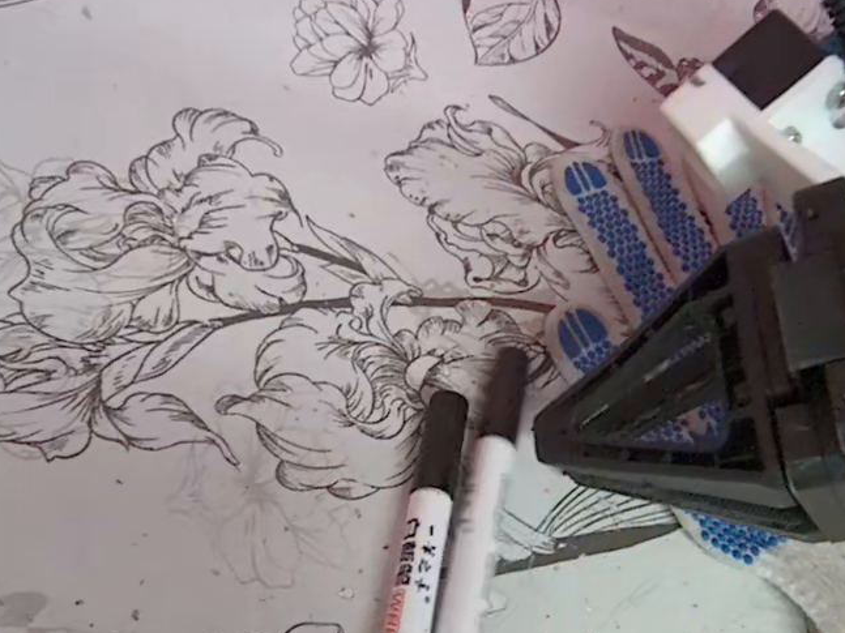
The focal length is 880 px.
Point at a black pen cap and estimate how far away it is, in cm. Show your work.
Position in the image: (442, 422)
Edge pixels: (434, 487), (448, 390)
Apparent size = √((448 − 434)² + (487 − 390)²) = 98 px
Actual size ≈ 3.1 cm
Depth = focal length × actual size ÷ apparent size = 880 × 3.1 ÷ 98 = 27.8 cm
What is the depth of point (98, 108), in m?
0.304
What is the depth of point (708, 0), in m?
0.446
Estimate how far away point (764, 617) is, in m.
0.306
